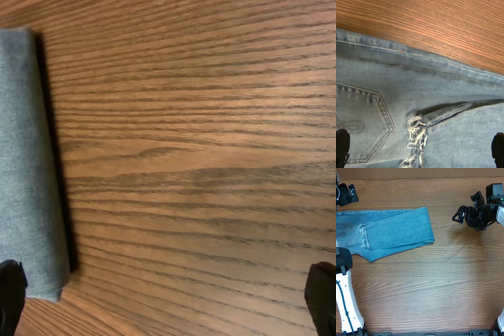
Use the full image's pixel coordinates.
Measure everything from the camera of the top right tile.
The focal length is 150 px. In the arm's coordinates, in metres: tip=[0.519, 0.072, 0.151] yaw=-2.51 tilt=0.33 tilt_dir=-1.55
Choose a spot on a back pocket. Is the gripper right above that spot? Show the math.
Back pocket: at (342, 116)
Spot straight below the gripper: (402, 87)
Error right in the picture ~ -0.094 m
Error up in the picture ~ -0.044 m
Picture right, in the arm's axes = (cos(yaw), sin(yaw)) = (cos(-2.51), sin(-2.51)) = (-0.807, -0.590)
Picture up, in the arm's axes = (-sin(yaw), cos(yaw)) = (0.590, -0.807)
Move = error right * picture right + error up * picture up = -0.094 * (-0.807, -0.590) + (-0.044) * (0.590, -0.807) = (0.050, 0.091) m
Target = tip + move = (0.519, 0.072) + (0.050, 0.091) = (0.569, 0.163) m
Length of the move = sqrt(0.050**2 + 0.091**2) = 0.104 m
Lined up (within 0.02 m)? 0.104 >= 0.02, so no
